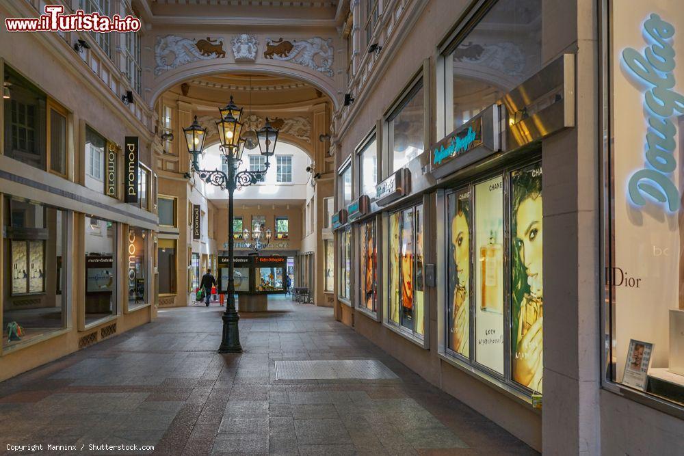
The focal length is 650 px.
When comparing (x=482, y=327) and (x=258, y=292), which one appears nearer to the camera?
(x=482, y=327)

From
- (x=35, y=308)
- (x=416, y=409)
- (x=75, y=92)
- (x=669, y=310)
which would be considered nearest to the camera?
(x=669, y=310)

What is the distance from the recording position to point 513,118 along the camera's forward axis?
582 centimetres

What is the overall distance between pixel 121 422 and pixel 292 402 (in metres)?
1.91

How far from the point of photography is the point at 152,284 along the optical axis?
64.4 ft

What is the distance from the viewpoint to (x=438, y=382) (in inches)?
329

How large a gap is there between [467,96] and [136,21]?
10.7 metres

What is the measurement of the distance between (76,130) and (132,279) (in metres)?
5.89

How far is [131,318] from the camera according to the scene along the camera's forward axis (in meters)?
17.0

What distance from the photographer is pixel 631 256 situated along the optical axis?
459cm

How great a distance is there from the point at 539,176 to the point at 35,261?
8.00 meters

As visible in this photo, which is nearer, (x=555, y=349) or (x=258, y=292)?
(x=555, y=349)

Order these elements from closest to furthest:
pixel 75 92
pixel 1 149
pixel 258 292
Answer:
pixel 1 149 < pixel 75 92 < pixel 258 292

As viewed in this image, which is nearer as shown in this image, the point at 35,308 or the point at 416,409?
the point at 416,409

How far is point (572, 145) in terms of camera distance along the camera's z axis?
488 cm

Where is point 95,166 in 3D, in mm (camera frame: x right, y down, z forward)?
(-5149, -1285, 13578)

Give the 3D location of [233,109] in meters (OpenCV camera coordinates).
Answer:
(-1.99, -2.17, 11.95)

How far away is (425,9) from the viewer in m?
9.44

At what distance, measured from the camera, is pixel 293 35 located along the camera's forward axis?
19781mm

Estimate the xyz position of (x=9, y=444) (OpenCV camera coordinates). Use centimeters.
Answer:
(-293, 191, 574)

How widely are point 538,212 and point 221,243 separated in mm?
39644

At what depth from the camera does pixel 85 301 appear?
1297cm

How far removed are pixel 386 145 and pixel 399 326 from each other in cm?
352
